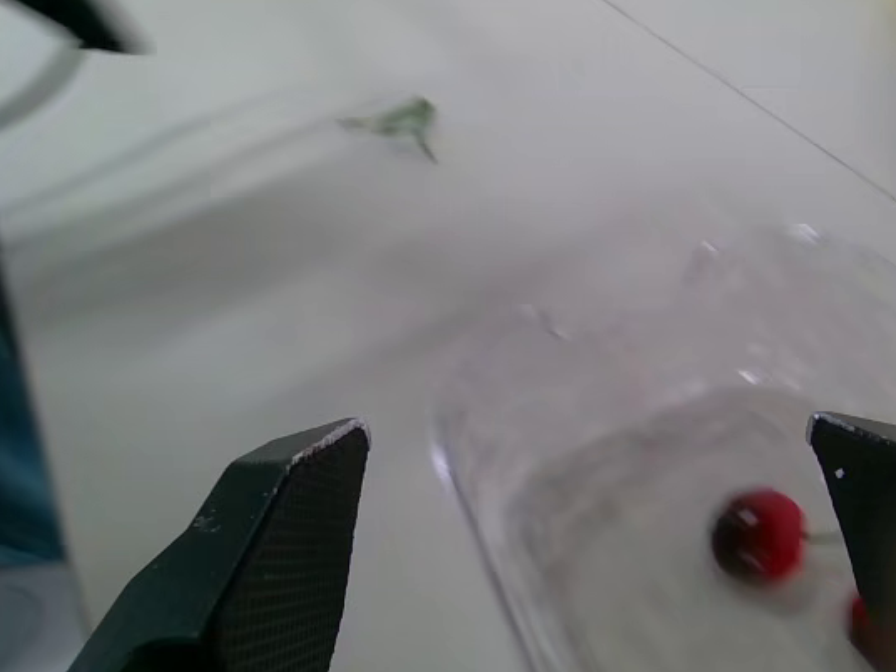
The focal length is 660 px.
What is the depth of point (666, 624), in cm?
21.8
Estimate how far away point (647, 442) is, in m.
0.257
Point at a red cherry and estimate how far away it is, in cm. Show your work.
Location: (756, 535)
Opposite edges: (758, 490), (758, 582)
Size in pixels = 582 - 490 = 92 px
Real size ~ 3.1 cm
Distance from the camera = focal length * real size / size in pixels = 660 * 3.1 / 92 = 22.2 cm
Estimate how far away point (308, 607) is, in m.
0.074
